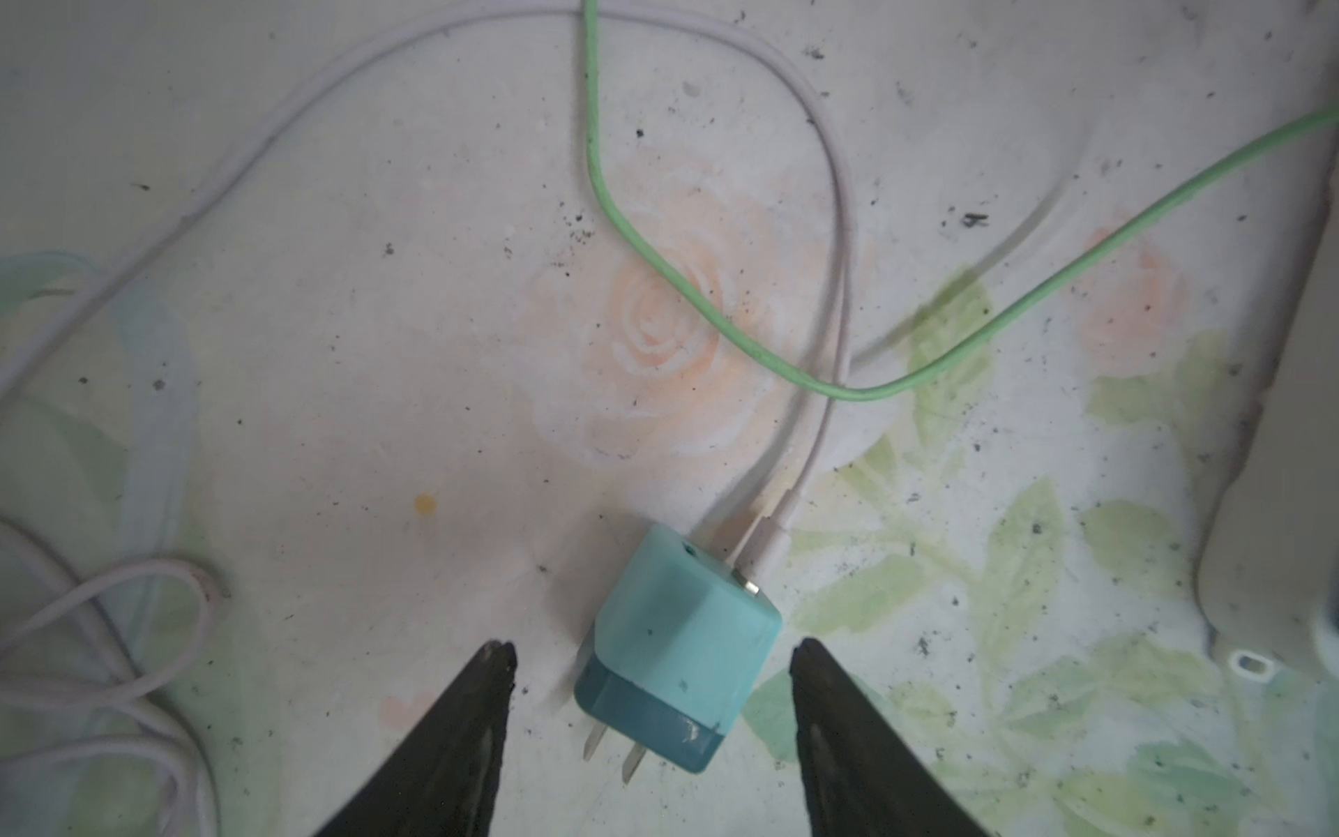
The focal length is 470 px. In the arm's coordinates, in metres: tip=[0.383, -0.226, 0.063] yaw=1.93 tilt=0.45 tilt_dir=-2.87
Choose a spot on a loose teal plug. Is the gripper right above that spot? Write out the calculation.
Loose teal plug: pixel (682, 651)
Where the gripper would land: (644, 618)
Gap right in the image ≈ 0.010 m
Gap up in the image ≈ -0.008 m
Image right, in the arm's axes = (cos(yaw), sin(yaw)) = (cos(1.93), sin(1.93)) = (-0.352, 0.936)
Image up, in the arm's axes = (-sin(yaw), cos(yaw)) = (-0.936, -0.352)
Move = gap right × image right + gap up × image up = 0.010 × (-0.352, 0.936) + (-0.008) × (-0.936, -0.352) = (0.004, 0.012) m
Target = tip + move = (0.383, -0.226) + (0.004, 0.012) = (0.387, -0.214) m
Distance to move = √(0.004² + 0.012²) = 0.013 m
Lined up (within 0.02 m)? 0.013 < 0.02, so yes
